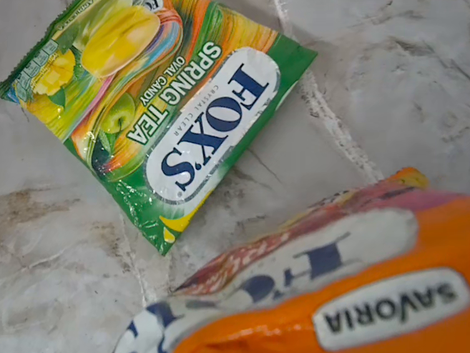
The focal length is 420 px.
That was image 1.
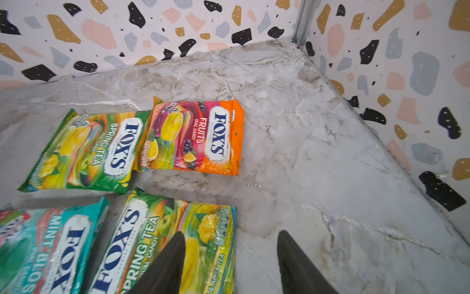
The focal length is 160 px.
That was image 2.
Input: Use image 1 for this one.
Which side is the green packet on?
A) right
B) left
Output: B) left
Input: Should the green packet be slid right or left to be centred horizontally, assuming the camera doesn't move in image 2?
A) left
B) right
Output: B) right
